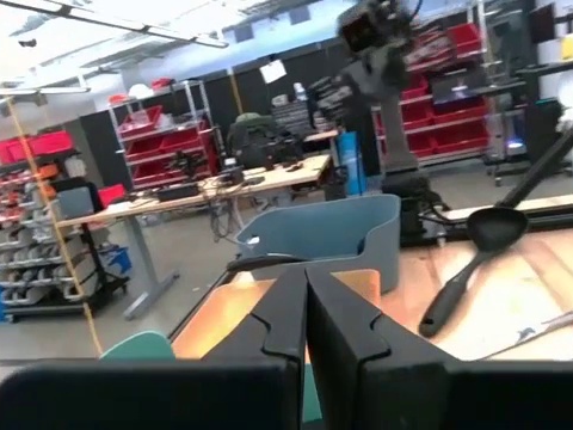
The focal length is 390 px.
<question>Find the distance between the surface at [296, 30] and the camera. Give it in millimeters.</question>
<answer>4422</answer>
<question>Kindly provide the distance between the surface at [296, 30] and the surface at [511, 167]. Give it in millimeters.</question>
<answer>2690</answer>
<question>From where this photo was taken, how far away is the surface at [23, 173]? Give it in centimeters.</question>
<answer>256.6</answer>
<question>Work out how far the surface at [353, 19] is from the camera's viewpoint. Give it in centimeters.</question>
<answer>48.3</answer>
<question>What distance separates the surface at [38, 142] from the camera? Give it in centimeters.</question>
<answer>251.6</answer>
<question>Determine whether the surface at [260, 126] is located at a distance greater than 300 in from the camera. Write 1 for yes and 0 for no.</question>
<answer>0</answer>
